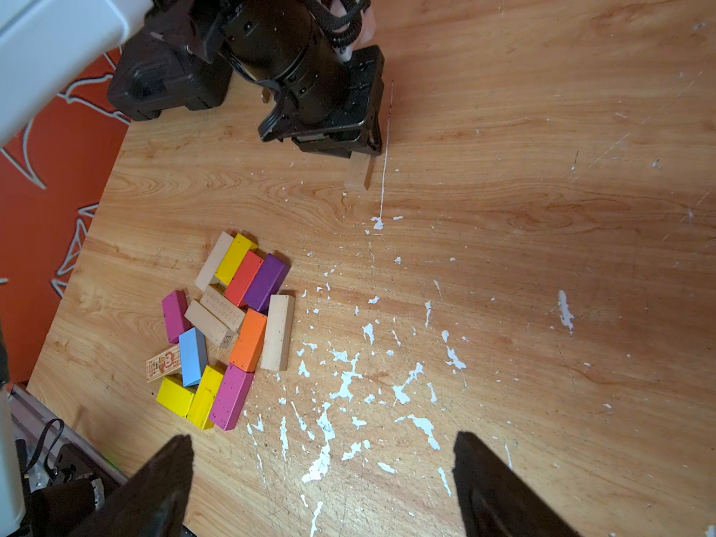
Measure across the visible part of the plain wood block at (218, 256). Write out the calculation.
Actual span ≈ 7.6 cm
Edge pixels: (200, 289), (230, 235)
Span in pixels = √((230 − 200)² + (289 − 235)²) = 62 px
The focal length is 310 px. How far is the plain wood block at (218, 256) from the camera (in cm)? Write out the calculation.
Depth = focal length × actual span ÷ span in pixels = 310 × 7.6 ÷ 62 = 38.0 cm
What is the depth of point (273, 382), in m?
0.341
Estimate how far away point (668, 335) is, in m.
0.217
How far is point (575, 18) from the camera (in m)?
0.301
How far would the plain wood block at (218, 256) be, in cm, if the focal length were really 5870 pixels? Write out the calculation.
Depth = focal length × actual span ÷ span in pixels = 5870 × 7.6 ÷ 62 = 719.5 cm
